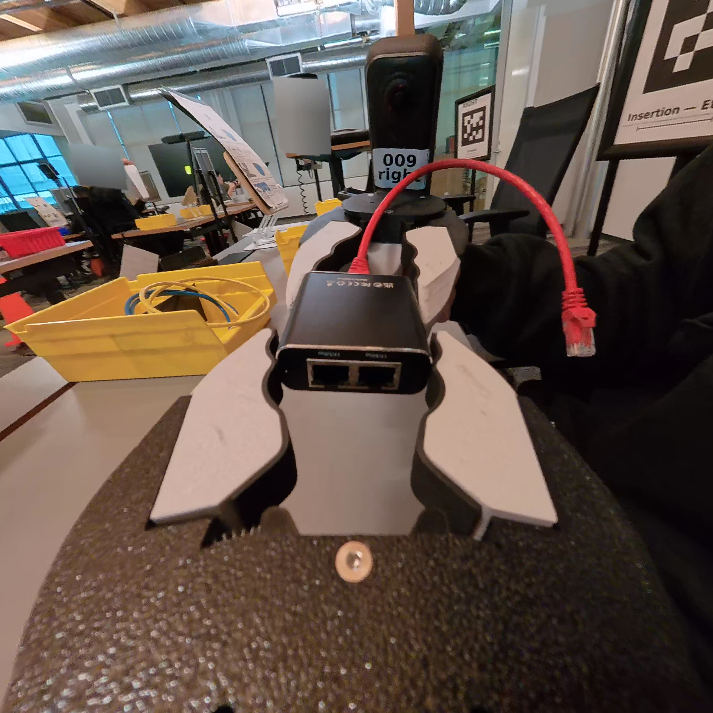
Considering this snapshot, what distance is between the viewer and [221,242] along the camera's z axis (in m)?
3.895

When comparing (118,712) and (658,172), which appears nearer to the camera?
(118,712)

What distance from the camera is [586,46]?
2.786 m

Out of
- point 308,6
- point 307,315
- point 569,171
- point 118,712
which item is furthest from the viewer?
point 308,6

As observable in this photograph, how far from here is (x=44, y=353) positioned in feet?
1.368

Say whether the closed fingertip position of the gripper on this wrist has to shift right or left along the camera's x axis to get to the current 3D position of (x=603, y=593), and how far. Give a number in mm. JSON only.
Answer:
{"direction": "right", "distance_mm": 41}

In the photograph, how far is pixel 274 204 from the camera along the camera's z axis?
1163 mm

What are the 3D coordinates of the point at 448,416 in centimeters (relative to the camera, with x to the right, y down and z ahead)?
(2.5, 1.6, 8.2)

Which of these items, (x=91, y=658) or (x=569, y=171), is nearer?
(x=91, y=658)

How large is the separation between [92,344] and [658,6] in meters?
0.957

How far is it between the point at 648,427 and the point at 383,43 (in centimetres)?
29.2

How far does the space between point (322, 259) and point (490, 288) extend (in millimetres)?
178

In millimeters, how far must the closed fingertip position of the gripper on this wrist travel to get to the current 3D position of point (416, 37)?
171

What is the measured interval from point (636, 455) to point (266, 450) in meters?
0.260

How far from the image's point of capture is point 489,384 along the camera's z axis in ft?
0.304

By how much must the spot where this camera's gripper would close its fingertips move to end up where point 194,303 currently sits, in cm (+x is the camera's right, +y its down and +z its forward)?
(-30.3, -8.8, 41.7)

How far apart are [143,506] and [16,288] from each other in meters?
2.254

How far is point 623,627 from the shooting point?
0.045 m

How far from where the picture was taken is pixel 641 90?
19.61 inches

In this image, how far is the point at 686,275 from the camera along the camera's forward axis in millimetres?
233

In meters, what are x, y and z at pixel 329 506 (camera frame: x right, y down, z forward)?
(-0.021, 0.117, 0.233)

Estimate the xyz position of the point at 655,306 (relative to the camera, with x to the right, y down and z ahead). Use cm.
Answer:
(25.1, -4.2, 25.1)

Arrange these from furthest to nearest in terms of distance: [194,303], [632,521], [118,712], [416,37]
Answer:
[194,303]
[632,521]
[416,37]
[118,712]

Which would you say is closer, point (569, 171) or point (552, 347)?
point (552, 347)

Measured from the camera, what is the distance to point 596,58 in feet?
9.223

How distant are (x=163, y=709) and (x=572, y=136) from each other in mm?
1415

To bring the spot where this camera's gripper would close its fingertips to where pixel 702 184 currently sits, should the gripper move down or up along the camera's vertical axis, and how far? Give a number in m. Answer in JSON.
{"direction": "up", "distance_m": 0.120}
